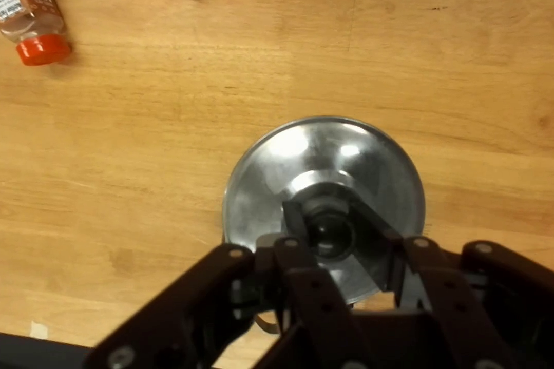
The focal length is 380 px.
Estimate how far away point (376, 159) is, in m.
0.170
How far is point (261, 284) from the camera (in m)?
0.117
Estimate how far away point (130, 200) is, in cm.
41.9
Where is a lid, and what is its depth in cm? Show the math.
Location: (43, 49)
Opposite edges: (40, 35), (46, 63)
Size in the image = sqrt((46 - 40)^2 + (63 - 35)^2) = 29 px
Actual size ≈ 2.8 cm
Depth = focal length * actual size / size in the image = 380 * 2.8 / 29 = 36.7 cm
